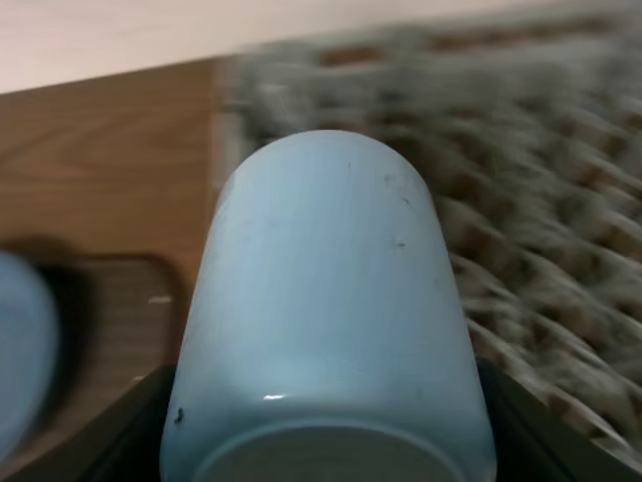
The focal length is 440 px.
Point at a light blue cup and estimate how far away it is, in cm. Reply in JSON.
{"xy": [327, 392], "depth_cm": 6.6}
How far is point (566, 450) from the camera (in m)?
0.066
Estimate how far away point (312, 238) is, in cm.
8.7
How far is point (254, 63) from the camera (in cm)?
37.1
